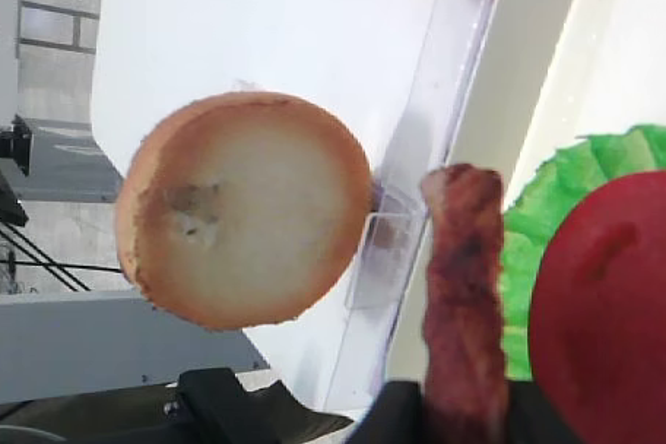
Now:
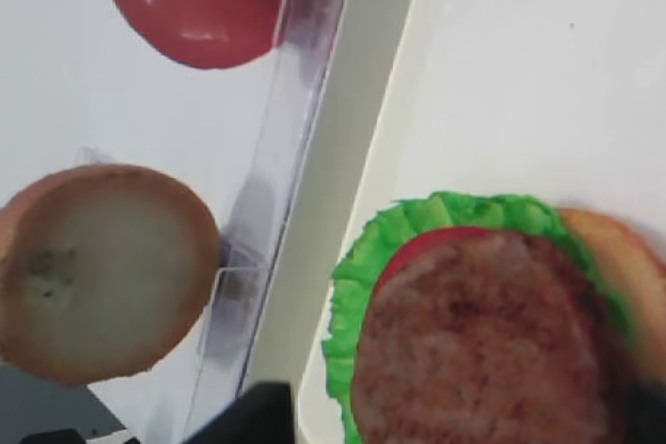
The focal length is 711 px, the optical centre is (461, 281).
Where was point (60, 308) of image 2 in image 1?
[204, 249]
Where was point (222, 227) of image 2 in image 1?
[375, 167]
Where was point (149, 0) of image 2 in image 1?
out of view
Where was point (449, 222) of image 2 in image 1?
[653, 166]
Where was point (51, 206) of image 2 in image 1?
[195, 135]
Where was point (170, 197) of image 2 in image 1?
[320, 131]
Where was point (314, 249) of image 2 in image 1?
hidden
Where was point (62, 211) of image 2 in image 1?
[206, 141]
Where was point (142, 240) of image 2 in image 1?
[290, 177]
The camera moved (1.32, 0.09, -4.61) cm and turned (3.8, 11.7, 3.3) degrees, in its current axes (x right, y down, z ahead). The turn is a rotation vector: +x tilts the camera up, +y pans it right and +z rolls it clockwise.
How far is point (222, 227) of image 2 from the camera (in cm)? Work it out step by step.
In image 1: (375, 167)
Lens distortion: small
With the camera's turn undone = (375, 167) rotated by (-3.8, -11.7, -3.3) degrees = (218, 220)
Parallax in y = 220 - 227 = -7 px, too small to triangulate
Depth ≈ 33.8 cm
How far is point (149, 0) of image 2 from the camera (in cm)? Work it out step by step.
In image 1: out of view, so can't triangulate
Depth ≈ 25.0 cm
